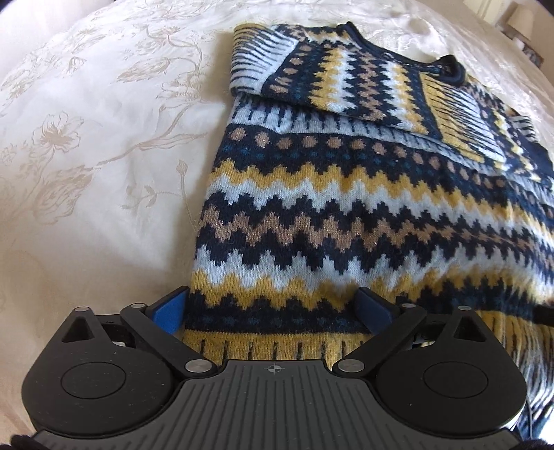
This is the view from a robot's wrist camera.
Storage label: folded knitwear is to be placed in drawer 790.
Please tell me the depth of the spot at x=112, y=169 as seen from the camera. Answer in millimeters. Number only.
154
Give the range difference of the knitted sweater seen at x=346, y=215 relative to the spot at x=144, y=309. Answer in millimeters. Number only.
54
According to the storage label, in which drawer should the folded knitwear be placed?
Drawer 790.
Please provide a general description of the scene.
A knitted item with a zigzag pattern in navy, mustard, grey and brown lies partly folded on a cream fabric surface decorated with a floral design. The black jaws of a gripper extend into view from the bottom edge and are positioned over the knitwear.
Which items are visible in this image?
A zigzag-patterned knitted item, a cream floral bedspread and a black gripper.
